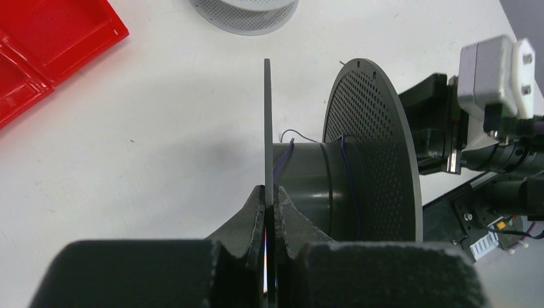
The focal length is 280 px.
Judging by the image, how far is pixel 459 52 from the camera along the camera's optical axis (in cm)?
56.1

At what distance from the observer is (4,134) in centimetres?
35.2

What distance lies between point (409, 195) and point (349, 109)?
89 mm

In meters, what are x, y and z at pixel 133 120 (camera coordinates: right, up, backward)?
(-0.201, 0.051, -0.392)

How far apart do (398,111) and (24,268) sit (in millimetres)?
449

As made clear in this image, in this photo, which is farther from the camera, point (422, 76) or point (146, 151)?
point (422, 76)

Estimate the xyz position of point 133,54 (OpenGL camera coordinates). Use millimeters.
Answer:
(-209, 151, -405)

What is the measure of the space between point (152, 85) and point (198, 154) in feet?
0.399

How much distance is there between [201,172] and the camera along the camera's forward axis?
1.332 feet

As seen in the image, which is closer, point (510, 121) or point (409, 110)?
point (510, 121)

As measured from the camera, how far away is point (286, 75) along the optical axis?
0.461 meters

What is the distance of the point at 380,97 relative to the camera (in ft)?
0.529

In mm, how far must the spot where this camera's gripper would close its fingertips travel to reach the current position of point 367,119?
77

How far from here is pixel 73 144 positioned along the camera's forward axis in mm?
370

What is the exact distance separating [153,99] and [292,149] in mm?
290

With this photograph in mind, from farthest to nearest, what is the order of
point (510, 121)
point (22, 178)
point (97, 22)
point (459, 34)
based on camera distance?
point (459, 34)
point (97, 22)
point (22, 178)
point (510, 121)

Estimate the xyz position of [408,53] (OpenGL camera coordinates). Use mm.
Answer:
(254, 198, -530)

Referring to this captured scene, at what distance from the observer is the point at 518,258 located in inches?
20.57

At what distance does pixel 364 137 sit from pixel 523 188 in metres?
0.462

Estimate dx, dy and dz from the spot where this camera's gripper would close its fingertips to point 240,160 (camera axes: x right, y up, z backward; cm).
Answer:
(-5.2, 1.4, -27.3)

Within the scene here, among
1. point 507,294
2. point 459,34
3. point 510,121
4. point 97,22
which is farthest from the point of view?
point 459,34

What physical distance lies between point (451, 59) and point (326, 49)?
0.901 ft

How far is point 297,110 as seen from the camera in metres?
0.457

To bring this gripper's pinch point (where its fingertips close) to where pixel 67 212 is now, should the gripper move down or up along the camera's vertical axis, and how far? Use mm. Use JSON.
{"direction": "down", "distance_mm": 54}

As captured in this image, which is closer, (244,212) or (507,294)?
(244,212)

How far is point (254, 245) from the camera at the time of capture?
0.234 ft

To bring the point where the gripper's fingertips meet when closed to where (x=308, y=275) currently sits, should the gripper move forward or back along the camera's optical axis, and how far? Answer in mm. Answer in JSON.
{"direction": "back", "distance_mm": 117}
